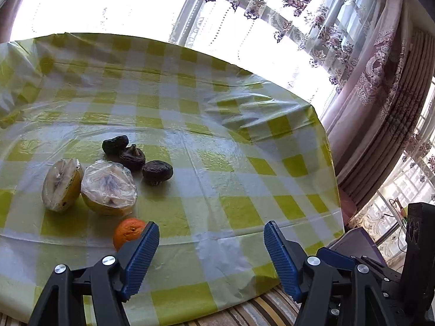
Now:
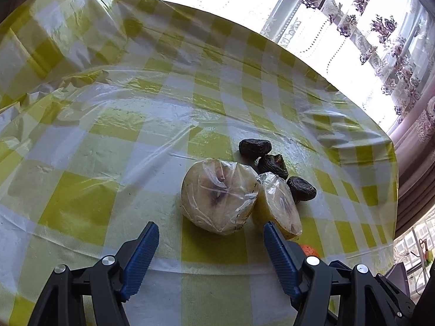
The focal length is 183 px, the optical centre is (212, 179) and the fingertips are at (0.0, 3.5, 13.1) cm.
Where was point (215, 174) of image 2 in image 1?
[58, 170]
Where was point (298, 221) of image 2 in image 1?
[125, 196]
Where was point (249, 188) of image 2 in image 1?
[72, 174]
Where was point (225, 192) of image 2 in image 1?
[60, 180]
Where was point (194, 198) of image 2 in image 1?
[46, 190]
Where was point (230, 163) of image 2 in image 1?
[67, 160]
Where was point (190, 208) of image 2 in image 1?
[44, 197]
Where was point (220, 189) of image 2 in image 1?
[58, 179]
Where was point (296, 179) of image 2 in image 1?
[151, 162]
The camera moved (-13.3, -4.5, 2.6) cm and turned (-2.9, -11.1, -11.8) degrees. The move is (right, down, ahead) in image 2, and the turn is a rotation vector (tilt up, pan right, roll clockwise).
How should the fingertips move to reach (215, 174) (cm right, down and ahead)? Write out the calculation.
Match in image 1: (58, 170)
Lens distortion: too large to triangulate
Estimated depth ≈ 14.8 cm
Right of the camera = (x - centre x) × depth / focal length = (215 - 212) × 14.8 / 183 = 0.2 cm
Down from the camera = (y - centre y) × depth / focal length = (174 - 179) × 14.8 / 183 = -0.4 cm
Offset = (right, down, depth) - fingertips = (0.2, -0.4, 14.8) - (0.0, 3.5, 13.1) = (0.2, -3.9, 1.7) cm
Would the fingertips close on that exact spot? no
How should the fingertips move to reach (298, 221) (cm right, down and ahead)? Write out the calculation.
Match in image 1: (125, 196)
Lens distortion: too large to triangulate
Estimated depth ≈ 15.0 cm
Right of the camera ≈ 7.8 cm
Down from the camera ≈ 3.8 cm
Offset = (right, down, depth) - fingertips = (7.8, 3.8, 15.0) - (0.0, 3.5, 13.1) = (7.8, 0.3, 1.9) cm
Would the fingertips close on that exact spot? no
